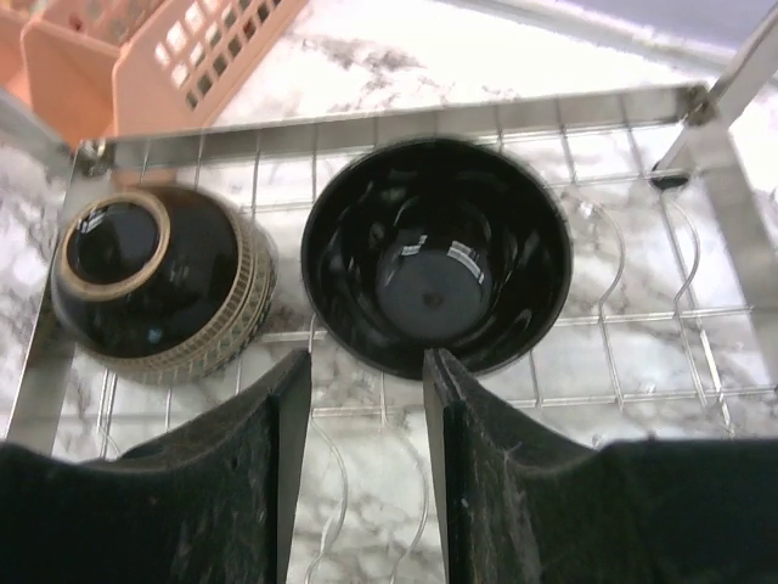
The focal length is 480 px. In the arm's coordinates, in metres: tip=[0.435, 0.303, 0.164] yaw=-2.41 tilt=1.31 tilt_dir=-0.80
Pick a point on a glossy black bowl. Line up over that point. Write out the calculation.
Glossy black bowl: at (435, 242)
Spot straight below the gripper: (407, 427)
Gap right in the image ≈ 0.023 m
Gap up in the image ≈ 0.087 m
Image right, in the arm's axes = (cos(yaw), sin(yaw)) = (cos(-2.41), sin(-2.41)) = (-0.744, -0.668)
Image up, in the arm's axes = (-sin(yaw), cos(yaw)) = (0.668, -0.744)
Move = gap right × image right + gap up × image up = 0.023 × (-0.744, -0.668) + 0.087 × (0.668, -0.744) = (0.041, -0.080) m
Goal = tip + move = (0.435, 0.303) + (0.041, -0.080) = (0.476, 0.223) m
Distance to move = √(0.041² + (-0.080)²) = 0.090 m
Lined up to begin with (within 0.02 m)? 0.090 ≥ 0.02, so no
